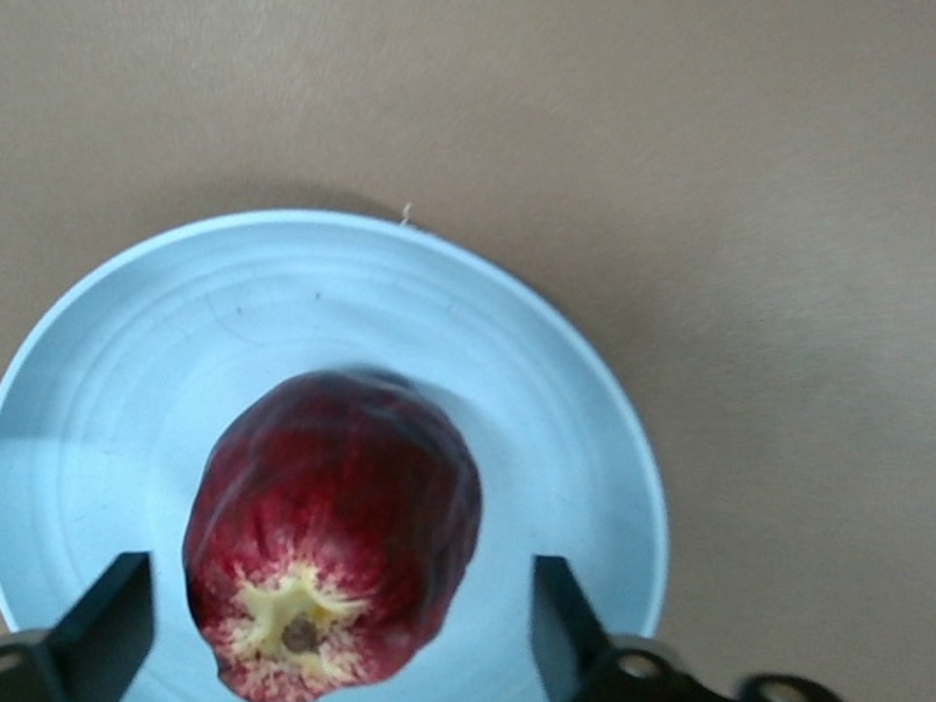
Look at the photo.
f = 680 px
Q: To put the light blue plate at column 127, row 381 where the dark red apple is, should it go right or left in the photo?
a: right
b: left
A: a
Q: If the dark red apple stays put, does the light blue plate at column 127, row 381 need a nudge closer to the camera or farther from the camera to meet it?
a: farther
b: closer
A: b
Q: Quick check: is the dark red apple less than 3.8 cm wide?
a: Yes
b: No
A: b
